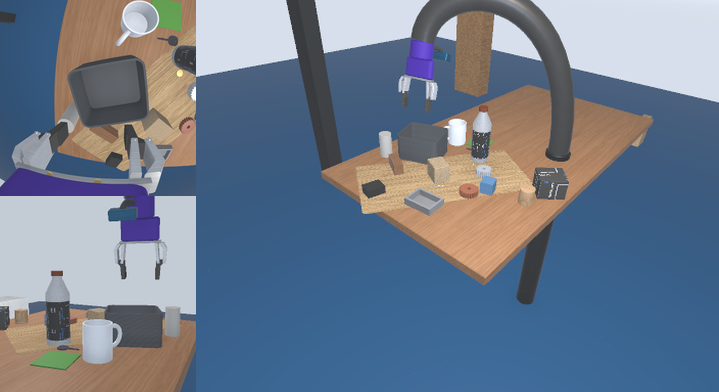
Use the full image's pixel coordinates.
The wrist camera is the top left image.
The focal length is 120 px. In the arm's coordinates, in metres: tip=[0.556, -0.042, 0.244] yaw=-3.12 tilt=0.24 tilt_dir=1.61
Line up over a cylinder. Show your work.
Cylinder: pixel (70, 117)
Going straight down, the gripper lands at: (104, 89)
Error right in the image ≈ -0.076 m
Error up in the image ≈ -0.043 m
Image right, in the arm's axes = (cos(yaw), sin(yaw)) = (cos(-3.12), sin(-3.12)) = (-1.000, -0.022)
Image up, in the arm's axes = (-sin(yaw), cos(yaw)) = (0.022, -1.000)
Move = error right * image right + error up * image up = -0.076 * (-1.000, -0.022) + (-0.043) * (0.022, -1.000) = (0.075, 0.045) m
Target = tip + move = (0.556, -0.042) + (0.075, 0.045) = (0.631, 0.003) m
Distance to move = sqrt(0.075^2 + 0.045^2) = 0.087 m
Lined up before moving (within 0.02 m)? 0.087 >= 0.02, so no
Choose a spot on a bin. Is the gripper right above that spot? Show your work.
Bin: pixel (110, 91)
Going straight down, the gripper lands at: (104, 89)
Error right in the image ≈ 0.016 m
Error up in the image ≈ -0.004 m
Image right, in the arm's axes = (cos(yaw), sin(yaw)) = (cos(-3.12), sin(-3.12)) = (-1.000, -0.022)
Image up, in the arm's axes = (-sin(yaw), cos(yaw)) = (0.022, -1.000)
Move = error right * image right + error up * image up = 0.016 * (-1.000, -0.022) + (-0.004) * (0.022, -1.000) = (-0.016, 0.004) m
Target = tip + move = (0.556, -0.042) + (-0.016, 0.004) = (0.540, -0.038) m
Distance to move = sqrt((-0.016)^2 + 0.004^2) = 0.016 m
Lined up (within 0.02 m)? 0.016 < 0.02, so yes
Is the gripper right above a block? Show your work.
Block: pixel (106, 133)
Going straight down, the gripper lands at: (104, 89)
Error right in the image ≈ 0.006 m
Error up in the image ≈ -0.115 m
Image right, in the arm's axes = (cos(yaw), sin(yaw)) = (cos(-3.12), sin(-3.12)) = (-1.000, -0.022)
Image up, in the arm's axes = (-sin(yaw), cos(yaw)) = (0.022, -1.000)
Move = error right * image right + error up * image up = 0.006 * (-1.000, -0.022) + (-0.115) * (0.022, -1.000) = (-0.009, 0.115) m
Target = tip + move = (0.556, -0.042) + (-0.009, 0.115) = (0.547, 0.073) m
Distance to move = sqrt((-0.009)^2 + 0.115^2) = 0.115 m
Lined up (within 0.02 m)? 0.115 >= 0.02, so no
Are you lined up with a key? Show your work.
Key: pixel (171, 40)
Going straight down, the gripper lands at: (104, 89)
Error right in the image ≈ 0.166 m
Error up in the image ≈ 0.137 m
Image right, in the arm's axes = (cos(yaw), sin(yaw)) = (cos(-3.12), sin(-3.12)) = (-1.000, -0.022)
Image up, in the arm's axes = (-sin(yaw), cos(yaw)) = (0.022, -1.000)
Move = error right * image right + error up * image up = 0.166 * (-1.000, -0.022) + 0.137 * (0.022, -1.000) = (-0.163, -0.141) m
Target = tip + move = (0.556, -0.042) + (-0.163, -0.141) = (0.393, -0.183) m
Distance to move = sqrt((-0.163)^2 + (-0.141)^2) = 0.216 m
Lined up (within 0.02 m)? 0.216 >= 0.02, so no
